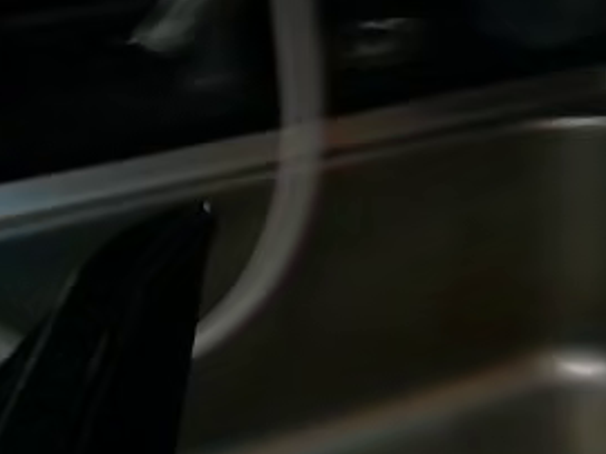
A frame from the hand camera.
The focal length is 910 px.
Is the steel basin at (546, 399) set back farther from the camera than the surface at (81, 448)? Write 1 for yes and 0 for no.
1
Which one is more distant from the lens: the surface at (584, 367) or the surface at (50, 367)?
the surface at (584, 367)
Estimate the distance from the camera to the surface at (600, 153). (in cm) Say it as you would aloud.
fifty-five centimetres
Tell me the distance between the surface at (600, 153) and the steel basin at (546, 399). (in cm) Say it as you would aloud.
seventeen centimetres
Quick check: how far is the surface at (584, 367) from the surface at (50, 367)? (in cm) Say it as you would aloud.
fifty-seven centimetres
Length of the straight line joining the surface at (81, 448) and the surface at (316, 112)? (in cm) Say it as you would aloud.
forty-eight centimetres
